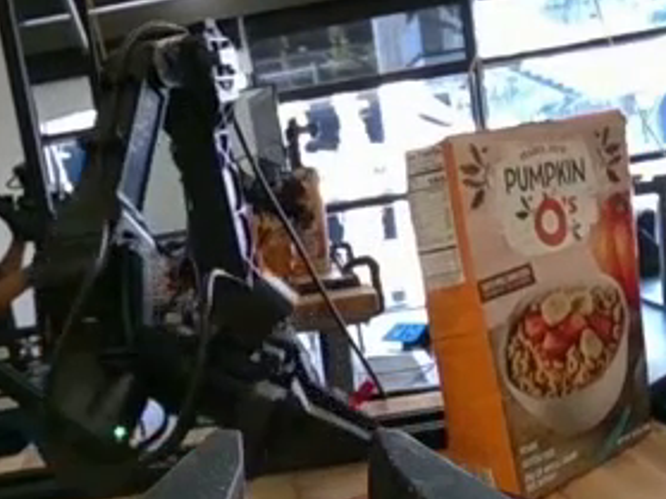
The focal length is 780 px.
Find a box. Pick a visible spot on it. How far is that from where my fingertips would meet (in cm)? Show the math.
Where the fingertips would meet: pixel (328, 478), depth ≈ 10.9 cm
Box: pixel (516, 189), depth ≈ 61.3 cm
Ahead = object depth − fingertip depth = 61.3 − 10.9 = 50.4 cm
Right of the fingertips ≈ 19.8 cm
Down from the fingertips ≈ -14.2 cm
Total distance = √(ahead² + right² + down²) = √(50.4² + 19.8² + (-14.2)²) = 56.0 cm
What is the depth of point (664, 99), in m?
4.157
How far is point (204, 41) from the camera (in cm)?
62.6
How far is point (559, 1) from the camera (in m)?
4.166
